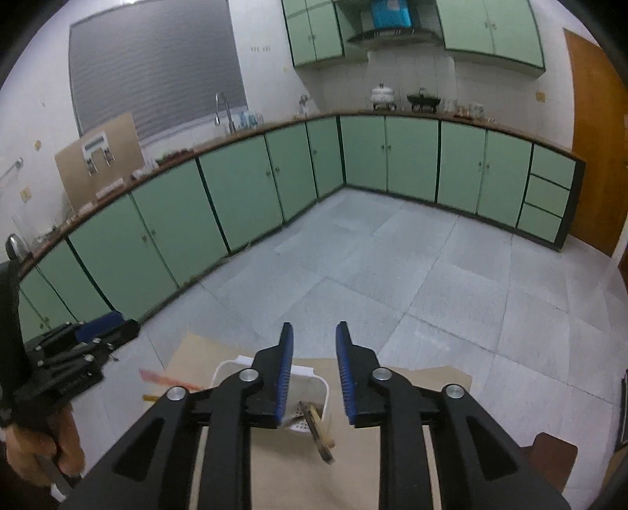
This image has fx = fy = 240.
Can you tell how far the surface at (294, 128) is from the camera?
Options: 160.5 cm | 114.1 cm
160.5 cm
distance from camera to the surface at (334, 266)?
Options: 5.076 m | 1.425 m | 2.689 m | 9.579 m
1.425 m
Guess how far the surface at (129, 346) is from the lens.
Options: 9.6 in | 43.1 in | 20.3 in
43.1 in
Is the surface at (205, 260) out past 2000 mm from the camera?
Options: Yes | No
No
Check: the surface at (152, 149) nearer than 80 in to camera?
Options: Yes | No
Yes
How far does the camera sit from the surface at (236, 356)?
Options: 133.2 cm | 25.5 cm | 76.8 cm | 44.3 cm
44.3 cm
